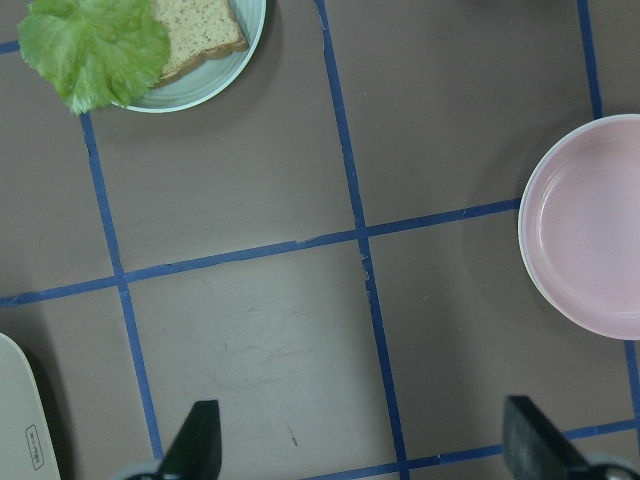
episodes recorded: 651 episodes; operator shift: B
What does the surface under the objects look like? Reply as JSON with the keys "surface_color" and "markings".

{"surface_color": "grayish brown", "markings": "grid of blue lines"}

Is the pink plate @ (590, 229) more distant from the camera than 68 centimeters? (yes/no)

No.

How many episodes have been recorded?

651 episodes

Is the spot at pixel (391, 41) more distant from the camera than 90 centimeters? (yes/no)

No.

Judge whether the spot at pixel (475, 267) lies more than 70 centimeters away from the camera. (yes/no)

No.

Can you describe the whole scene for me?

A flat grayish-brown surface is marked with a grid of blue lines. A plate with a slice of bread and a green lettuce leaf sits at the top left, an empty pink dish is on the right, and part of a whitish object with a small label shows at the lower left. Two dark gripper fingers reach in from the bottom edge.

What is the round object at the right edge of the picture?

It is a pale pink plate or shallow bowl.

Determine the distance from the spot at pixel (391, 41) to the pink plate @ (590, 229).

26.1 centimeters.

